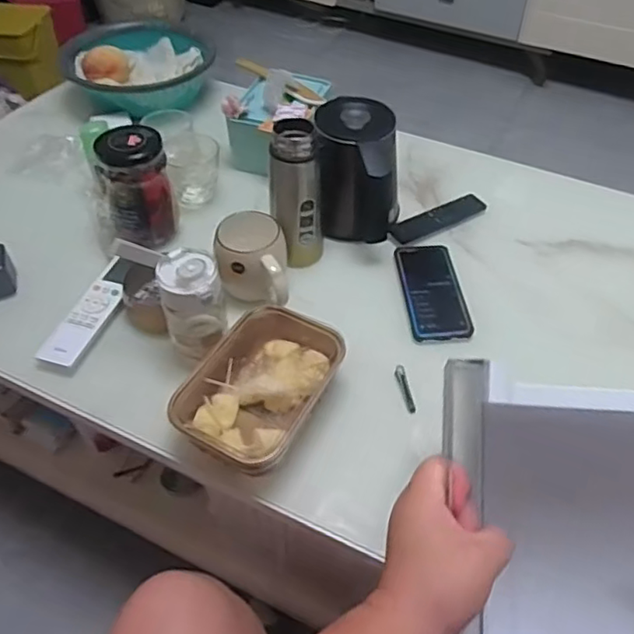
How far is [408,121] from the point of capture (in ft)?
7.015

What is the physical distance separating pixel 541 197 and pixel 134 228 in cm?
63.7

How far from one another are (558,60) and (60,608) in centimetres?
197.5

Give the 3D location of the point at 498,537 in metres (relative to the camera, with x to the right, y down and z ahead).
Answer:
(0.111, 0.132, 0.369)

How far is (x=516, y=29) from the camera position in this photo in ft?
6.166

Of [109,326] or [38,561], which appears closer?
[109,326]

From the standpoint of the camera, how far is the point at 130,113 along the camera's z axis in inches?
39.69

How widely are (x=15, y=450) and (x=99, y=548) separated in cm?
20.6

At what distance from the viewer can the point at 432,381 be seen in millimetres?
690

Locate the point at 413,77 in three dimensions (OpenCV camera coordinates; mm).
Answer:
(357, -887, 2088)

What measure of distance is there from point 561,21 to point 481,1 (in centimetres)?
27.3

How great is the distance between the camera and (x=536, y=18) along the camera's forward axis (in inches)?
71.98

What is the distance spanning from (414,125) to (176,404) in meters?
1.803

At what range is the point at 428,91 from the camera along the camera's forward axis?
2.089 m

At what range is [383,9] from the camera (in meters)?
2.068

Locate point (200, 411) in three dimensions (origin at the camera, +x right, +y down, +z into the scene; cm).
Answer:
(-12.1, 9.5, 64.7)

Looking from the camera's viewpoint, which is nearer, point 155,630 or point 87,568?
point 155,630

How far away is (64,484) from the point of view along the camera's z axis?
98.0 centimetres

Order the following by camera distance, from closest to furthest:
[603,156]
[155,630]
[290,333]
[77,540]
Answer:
[155,630], [290,333], [77,540], [603,156]

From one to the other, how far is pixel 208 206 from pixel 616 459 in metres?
0.646

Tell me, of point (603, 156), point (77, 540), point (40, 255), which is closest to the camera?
point (40, 255)

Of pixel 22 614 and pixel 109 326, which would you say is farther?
pixel 22 614

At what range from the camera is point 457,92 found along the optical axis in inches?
80.64
